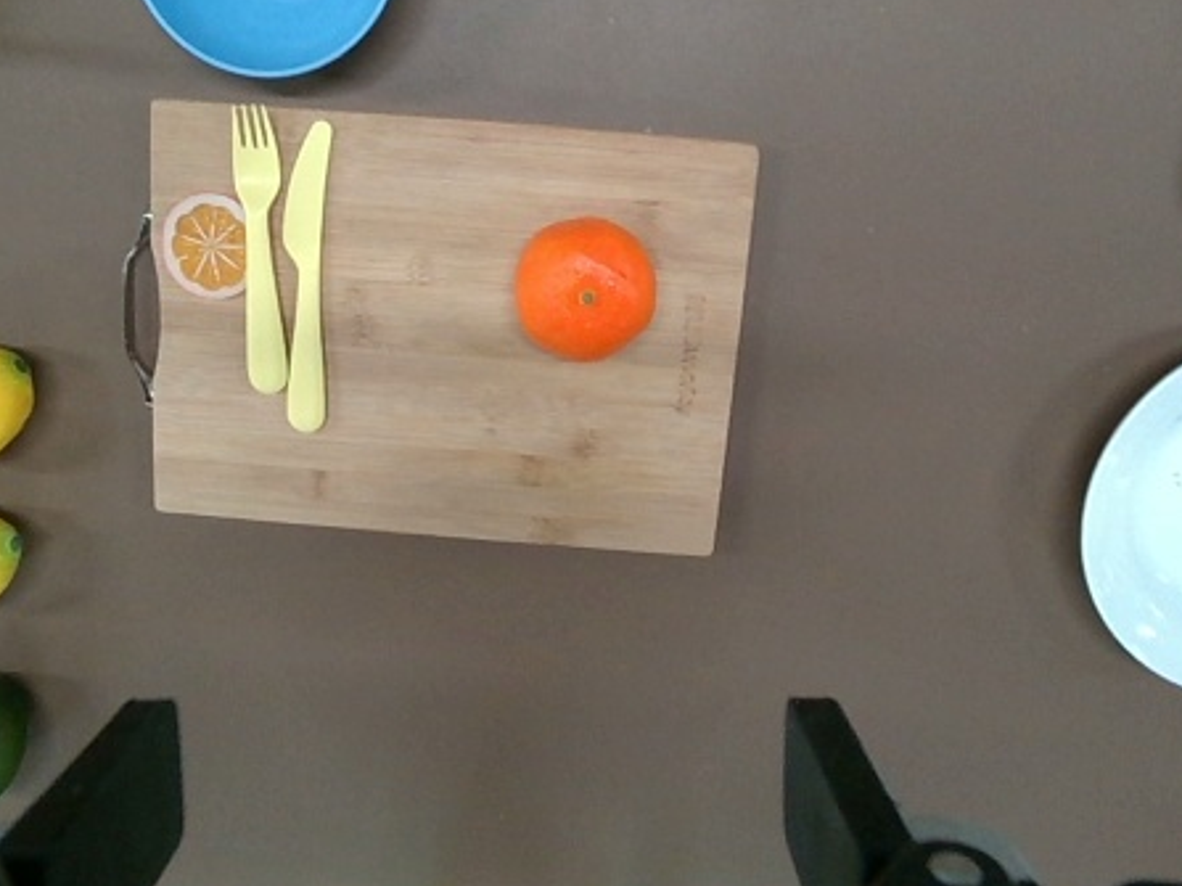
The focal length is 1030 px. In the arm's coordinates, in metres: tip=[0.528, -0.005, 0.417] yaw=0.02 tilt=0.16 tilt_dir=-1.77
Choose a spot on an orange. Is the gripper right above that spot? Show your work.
Orange: pixel (588, 292)
Where the gripper would land: (554, 283)
Error right in the picture ≈ 0.017 m
Error up in the picture ≈ -0.004 m
Picture right, in the arm's axes = (cos(yaw), sin(yaw)) = (cos(0.02), sin(0.02)) = (1.000, 0.020)
Picture up, in the arm's axes = (-sin(yaw), cos(yaw)) = (-0.020, 1.000)
Move = error right × picture right + error up × picture up = 0.017 × (1.000, 0.020) + (-0.004) × (-0.020, 1.000) = (0.017, -0.004) m
Goal = tip + move = (0.528, -0.005) + (0.017, -0.004) = (0.545, -0.009) m
Distance to move = √(0.017² + (-0.004)²) = 0.017 m
Lined up (within 0.02 m)? 0.017 < 0.02, so yes
